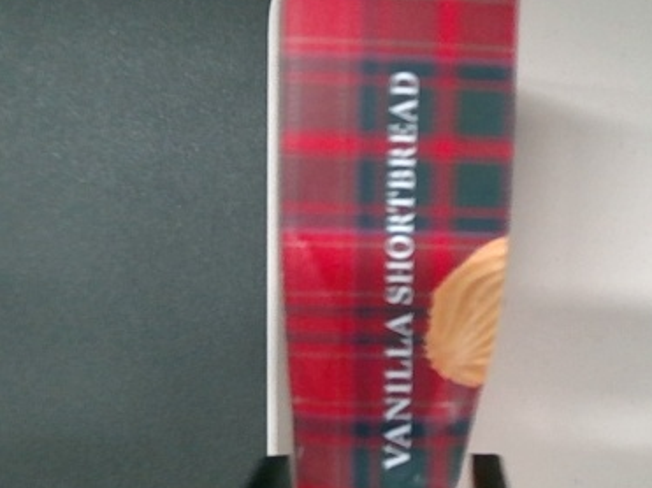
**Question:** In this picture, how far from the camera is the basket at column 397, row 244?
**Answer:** I can't tell, because I don't see any basket.

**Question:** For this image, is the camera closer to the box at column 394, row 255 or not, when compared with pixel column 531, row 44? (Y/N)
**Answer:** Y

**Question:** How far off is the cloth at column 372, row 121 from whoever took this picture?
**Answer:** I can't tell, because I don't see any cloth.

